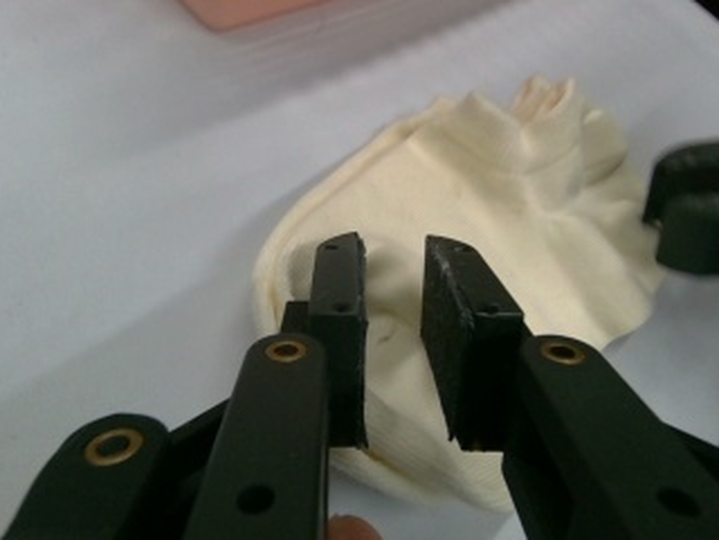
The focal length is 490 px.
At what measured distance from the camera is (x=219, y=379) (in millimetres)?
106

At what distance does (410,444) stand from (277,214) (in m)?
0.067

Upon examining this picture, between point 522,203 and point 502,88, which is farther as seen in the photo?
point 502,88

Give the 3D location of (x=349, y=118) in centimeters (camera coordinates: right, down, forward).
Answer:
(-0.3, -4.9, 15.8)

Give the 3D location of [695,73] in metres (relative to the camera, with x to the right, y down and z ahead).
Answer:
(0.180, -0.106, 0.266)

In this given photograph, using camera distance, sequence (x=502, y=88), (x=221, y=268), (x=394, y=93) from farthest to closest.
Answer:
(x=502, y=88)
(x=394, y=93)
(x=221, y=268)

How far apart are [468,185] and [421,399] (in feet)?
0.238

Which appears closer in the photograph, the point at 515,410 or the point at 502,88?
the point at 515,410

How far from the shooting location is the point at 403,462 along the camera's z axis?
98mm

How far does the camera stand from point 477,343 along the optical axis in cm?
7.3

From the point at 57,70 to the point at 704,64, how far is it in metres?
0.316

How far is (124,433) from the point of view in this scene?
5.8 cm

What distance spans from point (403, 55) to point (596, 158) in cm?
8.0

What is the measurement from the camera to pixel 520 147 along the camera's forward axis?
0.140 m

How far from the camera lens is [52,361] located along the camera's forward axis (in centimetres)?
9.6

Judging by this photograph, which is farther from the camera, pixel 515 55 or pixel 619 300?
pixel 515 55

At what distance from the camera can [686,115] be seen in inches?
9.44

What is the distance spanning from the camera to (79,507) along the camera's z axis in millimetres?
48

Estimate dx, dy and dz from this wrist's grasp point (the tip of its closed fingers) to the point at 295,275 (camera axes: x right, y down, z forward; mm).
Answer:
(-21, -1, 3)

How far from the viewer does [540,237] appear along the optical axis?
14.3 cm

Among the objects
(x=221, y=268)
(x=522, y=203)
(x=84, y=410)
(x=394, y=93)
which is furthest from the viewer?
(x=394, y=93)

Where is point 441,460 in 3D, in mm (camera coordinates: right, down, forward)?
(17, 39, 100)

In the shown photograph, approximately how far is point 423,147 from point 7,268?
11.6cm

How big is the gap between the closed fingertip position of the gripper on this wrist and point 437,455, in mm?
39

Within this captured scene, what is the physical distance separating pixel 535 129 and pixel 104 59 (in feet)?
0.404

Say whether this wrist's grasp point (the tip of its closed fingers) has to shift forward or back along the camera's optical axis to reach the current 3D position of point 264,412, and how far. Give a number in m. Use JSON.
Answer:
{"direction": "back", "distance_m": 0.054}

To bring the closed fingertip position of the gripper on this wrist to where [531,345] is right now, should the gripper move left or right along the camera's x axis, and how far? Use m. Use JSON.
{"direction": "right", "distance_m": 0.018}
